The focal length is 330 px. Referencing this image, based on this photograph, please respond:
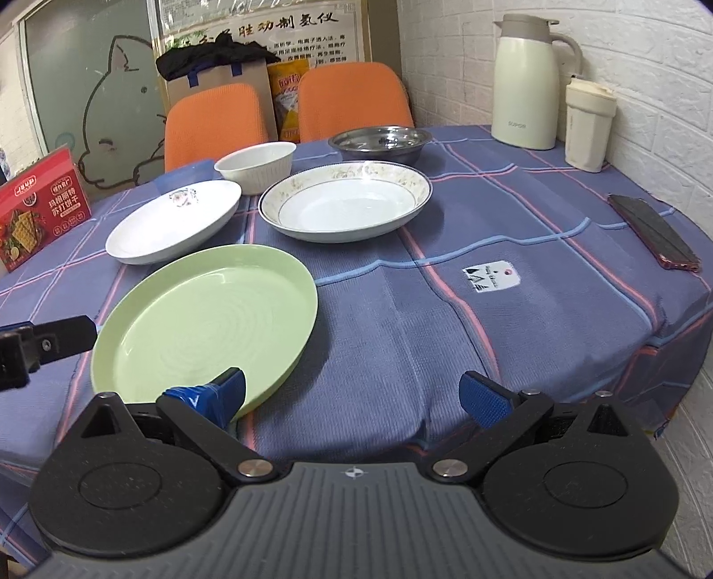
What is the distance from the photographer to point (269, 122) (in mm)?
1147

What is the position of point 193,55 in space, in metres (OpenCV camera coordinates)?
(-0.628, -0.910, 0.930)

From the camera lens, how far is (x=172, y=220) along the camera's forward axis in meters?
0.381

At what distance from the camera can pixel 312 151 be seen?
0.530 metres

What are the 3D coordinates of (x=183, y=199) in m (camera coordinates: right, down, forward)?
(-0.236, -0.124, 0.399)

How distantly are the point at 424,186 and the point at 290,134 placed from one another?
1.118 m

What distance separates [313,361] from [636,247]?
34.1 centimetres

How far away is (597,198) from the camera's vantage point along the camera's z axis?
343 mm

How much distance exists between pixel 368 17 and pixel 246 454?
160.1 cm

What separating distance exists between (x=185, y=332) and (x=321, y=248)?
13.7cm

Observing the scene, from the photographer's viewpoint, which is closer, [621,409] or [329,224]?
[621,409]

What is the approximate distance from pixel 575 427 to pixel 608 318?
0.621 feet

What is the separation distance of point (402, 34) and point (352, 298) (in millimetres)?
1440

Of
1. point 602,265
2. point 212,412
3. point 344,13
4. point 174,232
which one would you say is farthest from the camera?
point 344,13

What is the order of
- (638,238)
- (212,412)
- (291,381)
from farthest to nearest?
(638,238) > (291,381) > (212,412)

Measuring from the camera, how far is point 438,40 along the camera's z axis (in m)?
0.865

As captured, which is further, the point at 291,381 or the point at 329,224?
the point at 329,224

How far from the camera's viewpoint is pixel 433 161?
17.87 inches

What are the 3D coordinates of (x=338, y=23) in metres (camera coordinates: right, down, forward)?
(-0.074, -1.151, 1.091)

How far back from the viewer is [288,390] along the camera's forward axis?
0.600ft

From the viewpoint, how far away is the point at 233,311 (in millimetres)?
240

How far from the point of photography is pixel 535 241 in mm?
276

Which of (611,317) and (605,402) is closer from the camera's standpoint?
(605,402)
